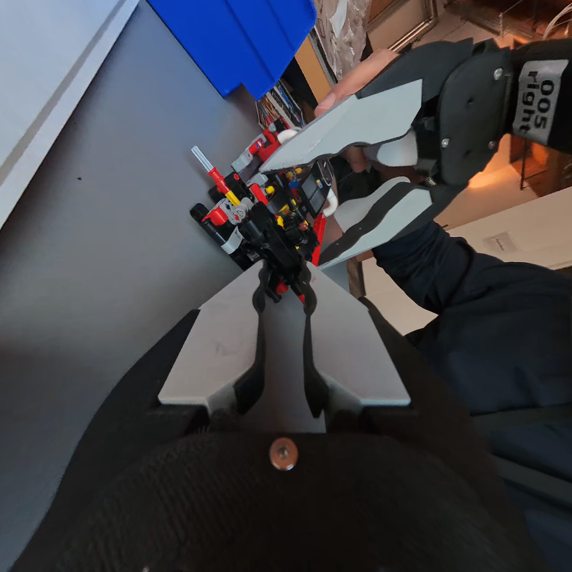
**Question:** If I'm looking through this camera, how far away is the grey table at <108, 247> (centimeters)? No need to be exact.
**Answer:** About 11 cm.

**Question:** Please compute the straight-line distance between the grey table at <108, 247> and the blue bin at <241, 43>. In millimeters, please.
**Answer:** About 205 mm.

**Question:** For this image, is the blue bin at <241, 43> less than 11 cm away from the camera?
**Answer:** No.

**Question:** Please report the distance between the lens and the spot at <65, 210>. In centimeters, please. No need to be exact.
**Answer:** About 10 cm.

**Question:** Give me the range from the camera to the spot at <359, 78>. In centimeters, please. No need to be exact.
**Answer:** About 16 cm.

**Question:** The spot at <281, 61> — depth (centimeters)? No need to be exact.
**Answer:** About 20 cm.

